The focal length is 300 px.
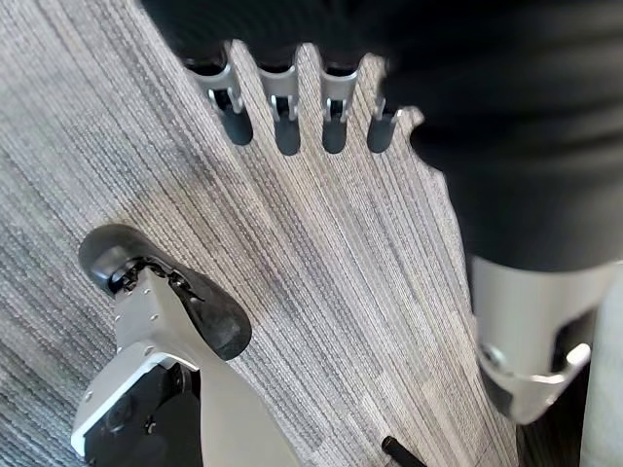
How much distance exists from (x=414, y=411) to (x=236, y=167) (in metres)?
0.50

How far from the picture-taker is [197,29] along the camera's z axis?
0.242ft

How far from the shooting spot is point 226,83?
11.4 cm

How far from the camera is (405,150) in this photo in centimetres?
45.8

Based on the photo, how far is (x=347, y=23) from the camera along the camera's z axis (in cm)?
6.2

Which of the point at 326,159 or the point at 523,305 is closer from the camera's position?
the point at 523,305

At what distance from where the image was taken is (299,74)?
373 mm

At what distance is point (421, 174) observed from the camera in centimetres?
47.7

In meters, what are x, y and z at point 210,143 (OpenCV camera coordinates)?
(-0.117, -0.119, 0.336)

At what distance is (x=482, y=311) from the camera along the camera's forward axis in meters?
0.08

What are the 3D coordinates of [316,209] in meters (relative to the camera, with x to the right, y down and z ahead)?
(-0.001, -0.057, 0.409)

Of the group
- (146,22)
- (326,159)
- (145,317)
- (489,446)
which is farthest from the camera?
(489,446)

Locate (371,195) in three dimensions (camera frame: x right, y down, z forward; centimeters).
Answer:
(7.8, -8.2, 44.2)

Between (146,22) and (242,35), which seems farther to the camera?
(146,22)

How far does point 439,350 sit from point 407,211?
26.6cm

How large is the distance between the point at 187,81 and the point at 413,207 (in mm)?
345

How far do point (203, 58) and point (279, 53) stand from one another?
2.3 centimetres

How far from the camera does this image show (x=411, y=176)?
0.47 metres

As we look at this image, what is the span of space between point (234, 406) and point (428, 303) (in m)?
0.45

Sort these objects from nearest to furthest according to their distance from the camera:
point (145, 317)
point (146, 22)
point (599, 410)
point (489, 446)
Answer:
point (145, 317) < point (146, 22) < point (599, 410) < point (489, 446)

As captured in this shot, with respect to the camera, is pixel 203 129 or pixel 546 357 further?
pixel 203 129

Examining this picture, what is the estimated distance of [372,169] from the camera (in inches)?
17.21

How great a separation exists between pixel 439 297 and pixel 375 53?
1.724 ft
